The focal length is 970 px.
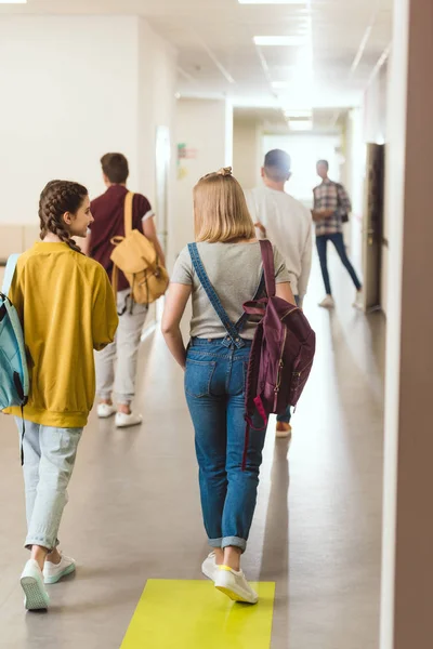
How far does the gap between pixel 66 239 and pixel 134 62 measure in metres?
6.00

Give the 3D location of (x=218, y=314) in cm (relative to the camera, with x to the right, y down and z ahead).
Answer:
(1, -4, 336)

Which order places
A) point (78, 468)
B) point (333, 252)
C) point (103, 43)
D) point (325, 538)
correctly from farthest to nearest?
point (333, 252) > point (103, 43) > point (78, 468) > point (325, 538)

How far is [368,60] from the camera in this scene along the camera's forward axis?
13.0 metres

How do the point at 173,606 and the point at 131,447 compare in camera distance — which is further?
the point at 131,447

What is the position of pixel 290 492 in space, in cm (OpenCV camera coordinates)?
(36, 81, 467)

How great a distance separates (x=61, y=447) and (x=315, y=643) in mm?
1078

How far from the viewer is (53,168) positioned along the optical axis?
923 centimetres

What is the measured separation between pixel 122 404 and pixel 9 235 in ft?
12.6

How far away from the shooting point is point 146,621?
3.26 meters

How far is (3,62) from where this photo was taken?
912 cm

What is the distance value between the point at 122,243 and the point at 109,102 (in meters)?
3.89

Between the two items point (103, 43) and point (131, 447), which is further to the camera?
point (103, 43)

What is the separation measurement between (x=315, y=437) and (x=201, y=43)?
6.80 m

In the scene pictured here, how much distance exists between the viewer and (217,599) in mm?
3428

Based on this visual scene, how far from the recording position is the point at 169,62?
1148 centimetres

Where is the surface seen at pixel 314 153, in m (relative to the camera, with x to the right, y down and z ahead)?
(3.92, -6.86, 38.94)

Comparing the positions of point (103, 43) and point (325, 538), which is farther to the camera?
point (103, 43)

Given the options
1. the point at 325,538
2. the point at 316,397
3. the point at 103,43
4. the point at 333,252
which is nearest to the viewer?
the point at 325,538

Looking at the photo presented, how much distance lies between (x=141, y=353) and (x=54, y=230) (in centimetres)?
540

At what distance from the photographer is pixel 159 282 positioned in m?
5.71

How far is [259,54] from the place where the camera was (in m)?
12.2

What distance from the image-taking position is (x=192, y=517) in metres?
4.30
